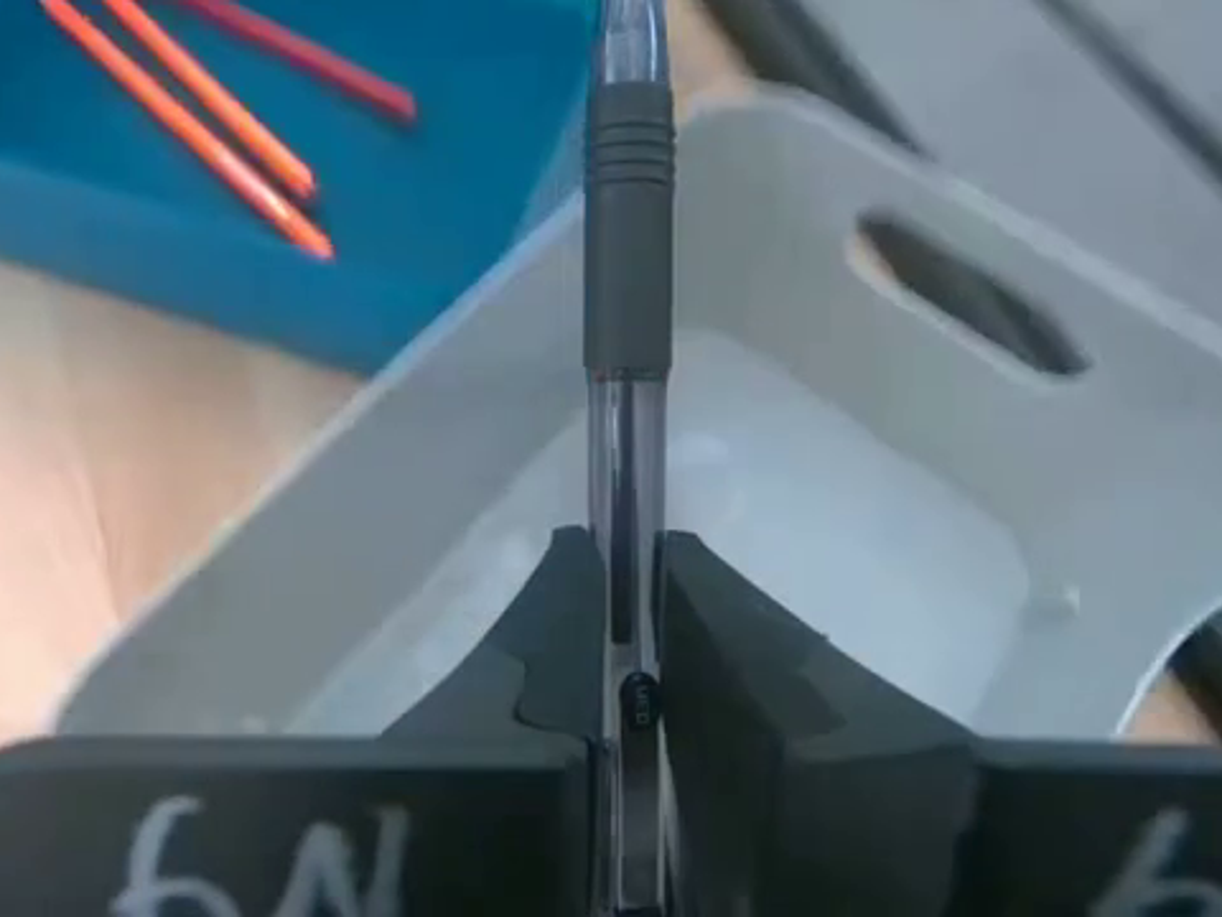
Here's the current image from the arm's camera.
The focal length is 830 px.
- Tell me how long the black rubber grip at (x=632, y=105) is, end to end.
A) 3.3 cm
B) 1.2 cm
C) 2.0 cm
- A
